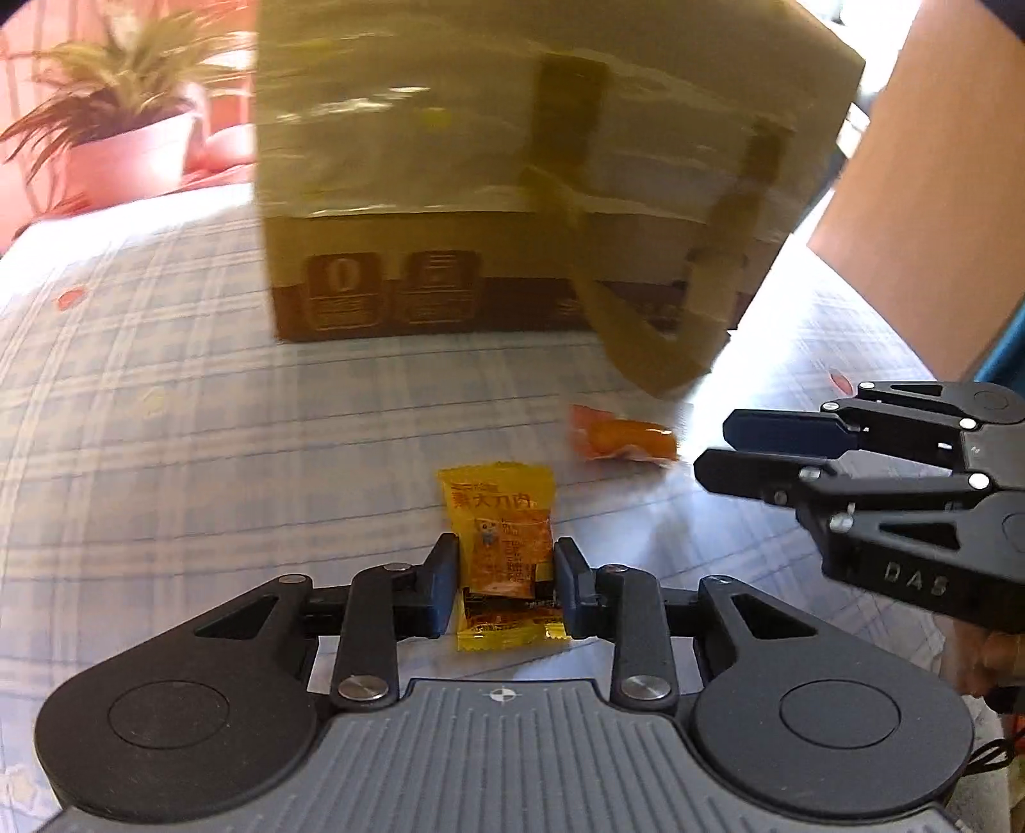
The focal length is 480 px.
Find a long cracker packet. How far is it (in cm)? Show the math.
Position in the image: (500, 504)
Edges: (494, 463), (515, 647)
Size in pixels = √((515 - 494)² + (647 - 463)²) = 185 px
Physical size ≈ 6.0 cm
Depth = focal length × physical size / size in pixels = 480 × 6.0 / 185 = 15.6 cm
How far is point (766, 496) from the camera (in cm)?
15.8
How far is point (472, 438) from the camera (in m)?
0.20
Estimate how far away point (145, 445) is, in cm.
16.6
